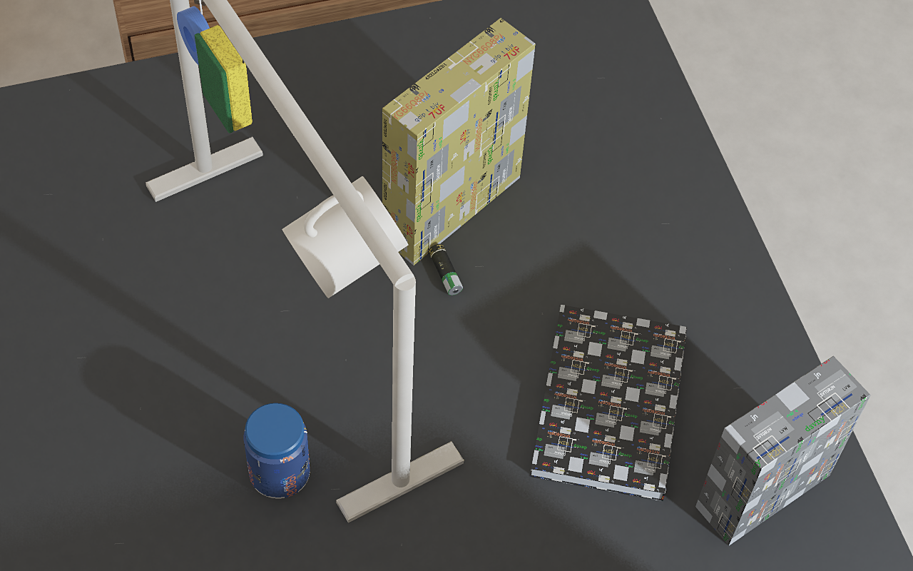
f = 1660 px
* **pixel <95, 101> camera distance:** 7.6 feet
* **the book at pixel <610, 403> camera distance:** 6.7 feet
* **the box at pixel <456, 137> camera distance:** 6.7 feet
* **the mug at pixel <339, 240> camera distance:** 5.7 feet
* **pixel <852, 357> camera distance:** 10.5 feet
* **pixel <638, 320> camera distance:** 7.0 feet
